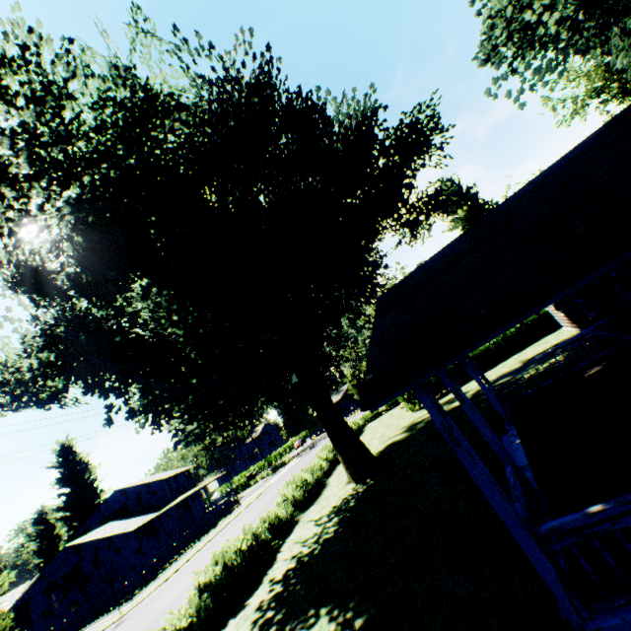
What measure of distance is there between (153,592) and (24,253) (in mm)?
23821

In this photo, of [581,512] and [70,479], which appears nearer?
[581,512]

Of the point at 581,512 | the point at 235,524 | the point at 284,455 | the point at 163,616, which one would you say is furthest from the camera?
the point at 284,455

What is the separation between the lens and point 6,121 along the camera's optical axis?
10375 mm

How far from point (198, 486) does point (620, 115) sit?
51.9 m

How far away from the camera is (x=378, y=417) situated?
36469 millimetres

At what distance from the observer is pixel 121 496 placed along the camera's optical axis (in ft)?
139

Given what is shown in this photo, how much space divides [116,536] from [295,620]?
114 feet

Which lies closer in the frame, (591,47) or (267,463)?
(591,47)

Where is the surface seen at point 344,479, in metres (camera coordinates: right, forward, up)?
(1.70, 18.44, -9.59)

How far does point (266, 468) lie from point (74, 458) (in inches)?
1463

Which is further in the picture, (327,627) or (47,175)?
(47,175)

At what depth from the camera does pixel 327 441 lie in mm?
46688

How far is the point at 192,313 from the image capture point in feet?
31.4

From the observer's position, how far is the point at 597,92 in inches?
1361

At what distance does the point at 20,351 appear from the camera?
36.2ft

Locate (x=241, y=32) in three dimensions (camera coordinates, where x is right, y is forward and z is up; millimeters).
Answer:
(-3113, 13195, 11855)

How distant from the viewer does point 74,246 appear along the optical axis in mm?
10570

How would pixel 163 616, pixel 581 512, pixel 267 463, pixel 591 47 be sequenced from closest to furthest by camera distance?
pixel 581 512 < pixel 591 47 < pixel 163 616 < pixel 267 463

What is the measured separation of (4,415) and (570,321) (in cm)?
2724

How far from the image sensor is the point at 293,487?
734 inches

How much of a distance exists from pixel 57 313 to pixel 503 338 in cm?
2659

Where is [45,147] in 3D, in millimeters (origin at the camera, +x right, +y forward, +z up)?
(-7752, 9070, 4833)
